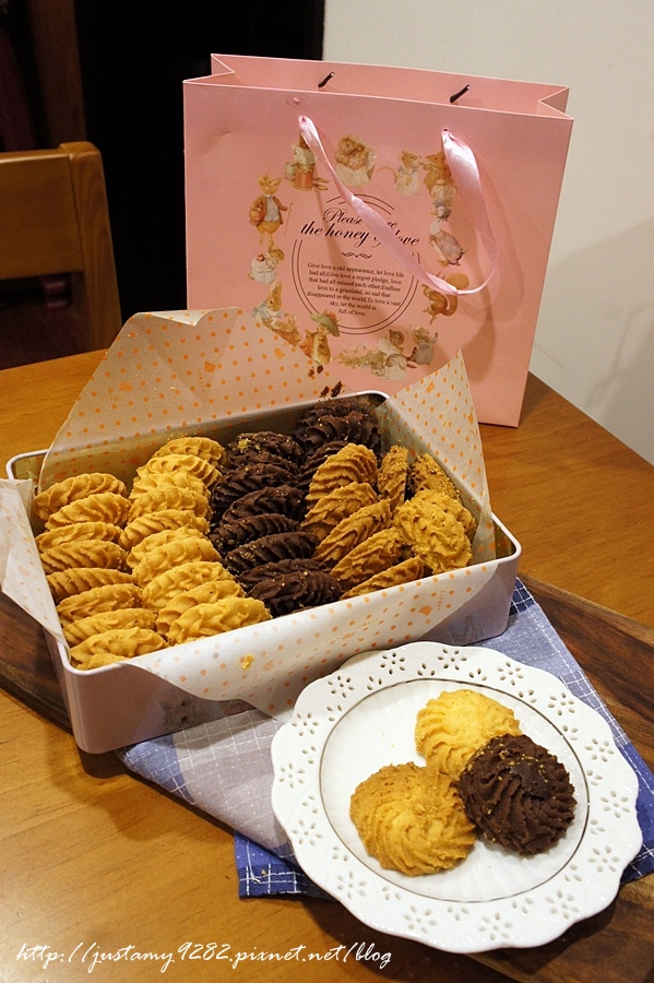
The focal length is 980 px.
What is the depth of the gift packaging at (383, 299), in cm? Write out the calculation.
Endpoints: (185, 238), (553, 238)
True size: about 30.1 cm
Size in pixels = 553 - 185 = 368 px
Distance = focal length * true size / size in pixels = 980 * 30.1 / 368 = 80.2 cm
